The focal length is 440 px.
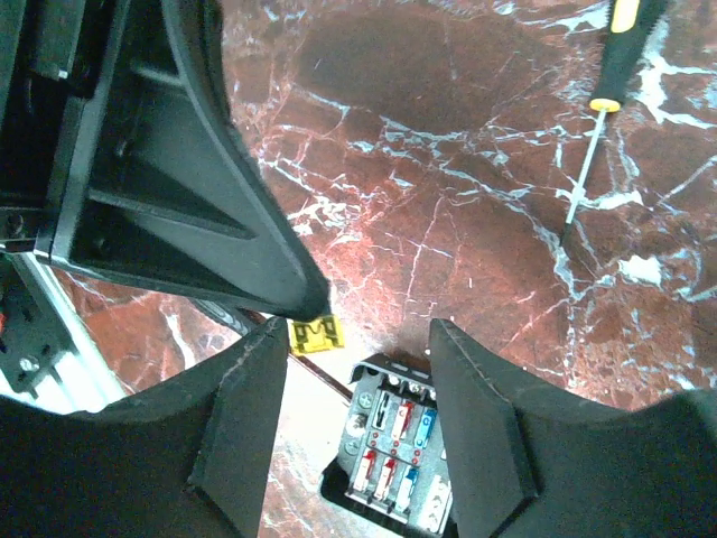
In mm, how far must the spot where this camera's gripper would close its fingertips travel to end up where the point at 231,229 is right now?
48

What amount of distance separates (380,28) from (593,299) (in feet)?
0.682

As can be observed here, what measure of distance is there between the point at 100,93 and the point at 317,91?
19.2cm

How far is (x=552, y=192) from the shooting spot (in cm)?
24.3

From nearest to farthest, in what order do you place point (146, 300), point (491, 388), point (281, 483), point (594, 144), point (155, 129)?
point (491, 388)
point (155, 129)
point (594, 144)
point (281, 483)
point (146, 300)

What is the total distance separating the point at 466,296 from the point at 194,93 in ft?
0.606

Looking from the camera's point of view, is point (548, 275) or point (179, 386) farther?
point (548, 275)

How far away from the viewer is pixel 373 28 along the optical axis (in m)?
0.279

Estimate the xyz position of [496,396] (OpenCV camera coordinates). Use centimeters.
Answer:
(2.4, 2.2, 7.8)

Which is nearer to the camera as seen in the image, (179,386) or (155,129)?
(179,386)

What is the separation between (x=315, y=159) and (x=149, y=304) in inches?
6.67

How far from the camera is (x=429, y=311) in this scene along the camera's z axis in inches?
10.40

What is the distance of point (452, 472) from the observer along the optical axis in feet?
0.326

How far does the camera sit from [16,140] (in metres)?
0.112

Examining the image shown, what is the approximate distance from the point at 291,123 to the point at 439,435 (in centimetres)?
24.3

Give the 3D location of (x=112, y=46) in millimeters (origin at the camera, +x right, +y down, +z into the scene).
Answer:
(-66, -60, 116)

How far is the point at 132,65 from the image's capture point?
0.121m

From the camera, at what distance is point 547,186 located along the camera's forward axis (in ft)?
0.802

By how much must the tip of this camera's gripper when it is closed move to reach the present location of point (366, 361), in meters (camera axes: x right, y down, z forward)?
(0.009, 0.032, 0.100)

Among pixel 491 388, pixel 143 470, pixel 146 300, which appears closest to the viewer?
pixel 143 470

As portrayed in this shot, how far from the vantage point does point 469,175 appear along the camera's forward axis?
258mm

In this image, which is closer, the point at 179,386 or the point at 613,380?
the point at 179,386

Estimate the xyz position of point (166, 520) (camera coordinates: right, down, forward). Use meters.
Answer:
(-0.027, 0.035, 0.061)

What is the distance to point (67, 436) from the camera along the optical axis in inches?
1.61

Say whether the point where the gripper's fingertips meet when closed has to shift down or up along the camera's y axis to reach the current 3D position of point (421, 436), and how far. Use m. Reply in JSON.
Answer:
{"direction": "down", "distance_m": 0.071}

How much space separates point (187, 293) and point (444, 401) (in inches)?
3.26

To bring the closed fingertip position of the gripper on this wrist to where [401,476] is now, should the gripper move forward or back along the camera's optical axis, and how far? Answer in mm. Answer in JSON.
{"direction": "forward", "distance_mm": 92}
